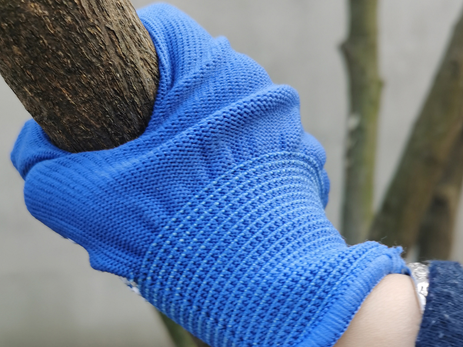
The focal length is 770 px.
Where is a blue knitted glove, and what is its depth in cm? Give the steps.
Pixel: (214, 210)
Endpoints: (140, 13), (332, 345)
Span in the image = sqrt((332 - 140)^2 + (345 - 13)^2) = 384 px
Actual span: about 16.5 cm
Distance = focal length * actual span / span in the image = 770 * 16.5 / 384 = 33.1 cm
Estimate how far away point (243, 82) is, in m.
0.358
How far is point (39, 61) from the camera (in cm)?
31.6
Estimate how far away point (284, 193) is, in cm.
34.2
